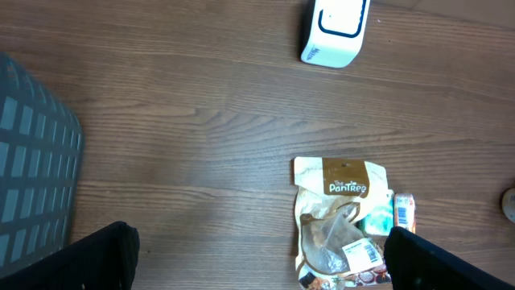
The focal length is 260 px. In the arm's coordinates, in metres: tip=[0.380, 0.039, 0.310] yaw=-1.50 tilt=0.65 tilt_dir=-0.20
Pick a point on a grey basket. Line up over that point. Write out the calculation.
Grey basket: pixel (42, 135)
Spot straight below the gripper: (216, 201)
Error right in the image: about -0.178 m
Error up in the image: about 0.069 m
Image right, in the arm's axes = (cos(yaw), sin(yaw)) = (cos(-1.50), sin(-1.50)) = (0.071, -0.997)
Image up, in the arm's axes = (-sin(yaw), cos(yaw)) = (0.997, 0.071)
Move = error right * image right + error up * image up = -0.178 * (0.071, -0.997) + 0.069 * (0.997, 0.071) = (0.056, 0.182) m
Goal = tip + move = (0.380, 0.039) + (0.056, 0.182) = (0.436, 0.221) m
Distance to move = sqrt(0.056^2 + 0.182^2) = 0.190 m
Lined up to begin with (within 0.02 m)? 0.190 >= 0.02, so no
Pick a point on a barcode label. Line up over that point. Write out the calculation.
Barcode label: pixel (371, 250)
Spot straight below the gripper: (216, 201)
Error right in the image: about 0.219 m
Error up in the image: about -0.069 m
Image right, in the arm's axes = (cos(yaw), sin(yaw)) = (cos(-1.50), sin(-1.50)) = (0.071, -0.997)
Image up, in the arm's axes = (-sin(yaw), cos(yaw)) = (0.997, 0.071)
Move = error right * image right + error up * image up = 0.219 * (0.071, -0.997) + (-0.069) * (0.997, 0.071) = (-0.053, -0.223) m
Goal = tip + move = (0.380, 0.039) + (-0.053, -0.223) = (0.327, -0.184) m
Distance to move = sqrt((-0.053)^2 + (-0.223)^2) = 0.229 m
Lined up to begin with (within 0.02 m)? 0.229 >= 0.02, so no
